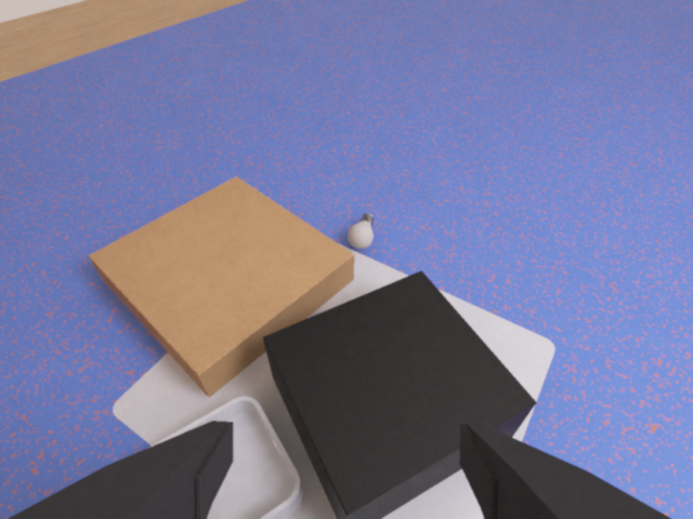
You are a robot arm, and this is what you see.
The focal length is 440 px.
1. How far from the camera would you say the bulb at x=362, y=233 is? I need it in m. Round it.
0.45 m
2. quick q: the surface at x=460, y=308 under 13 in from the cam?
no
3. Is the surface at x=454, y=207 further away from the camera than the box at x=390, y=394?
yes
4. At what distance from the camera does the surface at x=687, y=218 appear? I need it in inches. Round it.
20 in
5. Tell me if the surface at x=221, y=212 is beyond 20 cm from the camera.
yes
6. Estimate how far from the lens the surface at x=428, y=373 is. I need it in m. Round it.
0.30 m
